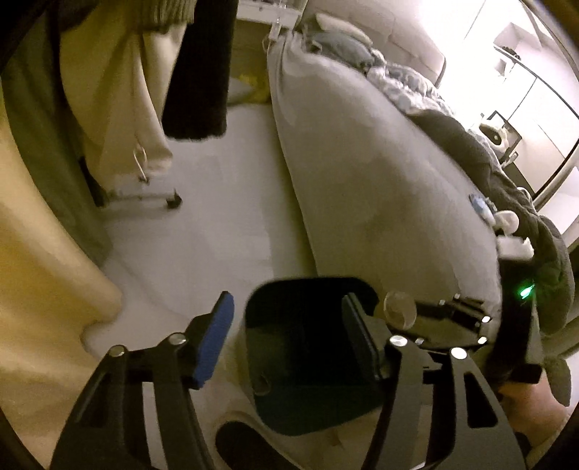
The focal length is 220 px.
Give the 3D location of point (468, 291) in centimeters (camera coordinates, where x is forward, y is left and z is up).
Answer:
(22.4, -24.7, -7.2)

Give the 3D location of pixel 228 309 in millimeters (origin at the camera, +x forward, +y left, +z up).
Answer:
(109, 31, -36)

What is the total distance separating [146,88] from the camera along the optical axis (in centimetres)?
20.6

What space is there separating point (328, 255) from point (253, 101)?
3.720ft

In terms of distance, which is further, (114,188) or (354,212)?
(354,212)

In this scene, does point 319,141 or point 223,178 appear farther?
point 223,178

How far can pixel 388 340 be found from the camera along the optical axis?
2.95 inches

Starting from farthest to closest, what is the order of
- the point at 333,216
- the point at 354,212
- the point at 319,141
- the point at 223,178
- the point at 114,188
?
the point at 223,178, the point at 319,141, the point at 333,216, the point at 354,212, the point at 114,188

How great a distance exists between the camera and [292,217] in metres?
0.745

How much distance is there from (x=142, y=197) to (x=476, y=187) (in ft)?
3.116

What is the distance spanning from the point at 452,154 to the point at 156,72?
2.266ft

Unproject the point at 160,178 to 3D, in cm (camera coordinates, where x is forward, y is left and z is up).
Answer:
(66.9, 44.5, 21.4)

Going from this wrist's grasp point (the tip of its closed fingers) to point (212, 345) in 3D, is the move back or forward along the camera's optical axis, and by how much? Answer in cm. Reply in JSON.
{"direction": "back", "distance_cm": 4.8}

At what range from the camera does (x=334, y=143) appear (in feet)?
1.700

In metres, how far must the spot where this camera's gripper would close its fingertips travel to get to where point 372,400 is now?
0.259

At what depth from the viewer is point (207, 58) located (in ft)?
0.902

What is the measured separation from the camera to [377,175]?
389 mm

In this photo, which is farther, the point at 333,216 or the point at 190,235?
the point at 190,235

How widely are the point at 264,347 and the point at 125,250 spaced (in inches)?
19.98

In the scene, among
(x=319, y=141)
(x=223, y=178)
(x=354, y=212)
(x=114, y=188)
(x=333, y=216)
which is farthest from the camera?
(x=223, y=178)

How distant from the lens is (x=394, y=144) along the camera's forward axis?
1.252 feet

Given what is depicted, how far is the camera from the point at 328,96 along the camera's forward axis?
56.8cm

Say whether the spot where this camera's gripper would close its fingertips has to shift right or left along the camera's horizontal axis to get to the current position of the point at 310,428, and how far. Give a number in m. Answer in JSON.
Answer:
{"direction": "right", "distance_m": 0.029}

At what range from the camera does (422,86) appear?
3.541 ft

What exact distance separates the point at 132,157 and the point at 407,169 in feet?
1.538

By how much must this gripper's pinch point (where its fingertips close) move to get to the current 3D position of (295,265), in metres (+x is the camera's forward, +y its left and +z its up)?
(0.522, -0.021, -0.043)

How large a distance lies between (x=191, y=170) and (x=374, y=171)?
62.6 centimetres
